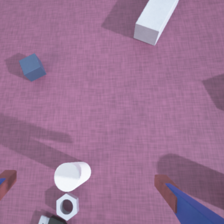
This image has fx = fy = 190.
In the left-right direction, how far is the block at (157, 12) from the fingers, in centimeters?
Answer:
7.9 cm right
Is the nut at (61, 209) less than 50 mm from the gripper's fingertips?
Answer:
no
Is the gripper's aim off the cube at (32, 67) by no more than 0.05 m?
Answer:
no
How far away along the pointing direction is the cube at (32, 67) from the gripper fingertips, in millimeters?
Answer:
84 mm
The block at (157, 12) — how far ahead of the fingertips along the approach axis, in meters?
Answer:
0.075 m
